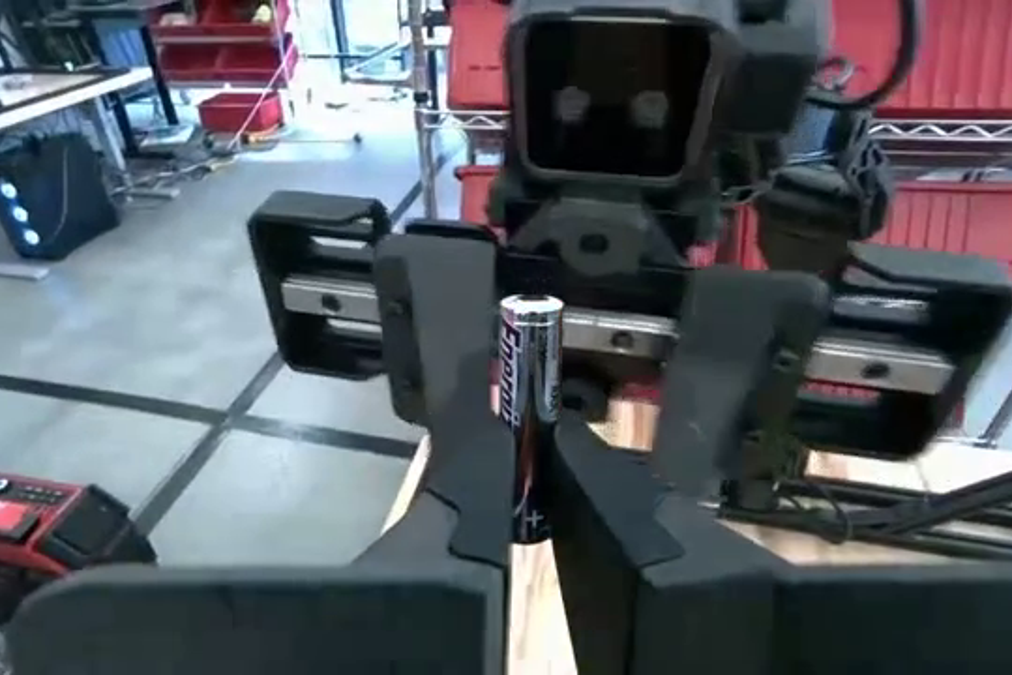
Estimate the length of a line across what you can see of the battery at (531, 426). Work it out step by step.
Real size: about 4.2 cm
Edge pixels: (531, 295), (531, 542)
Size in the image = 542 - 295 = 247 px
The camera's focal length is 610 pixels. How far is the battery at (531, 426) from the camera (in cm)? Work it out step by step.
Distance from the camera = focal length * real size / size in the image = 610 * 4.2 / 247 = 10.4 cm
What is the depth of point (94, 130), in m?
2.743
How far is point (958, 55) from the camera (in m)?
0.962
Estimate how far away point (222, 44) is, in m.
3.390
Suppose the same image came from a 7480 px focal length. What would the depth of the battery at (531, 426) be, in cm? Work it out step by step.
Distance from the camera = focal length * real size / size in the image = 7480 * 4.2 / 247 = 127.2 cm
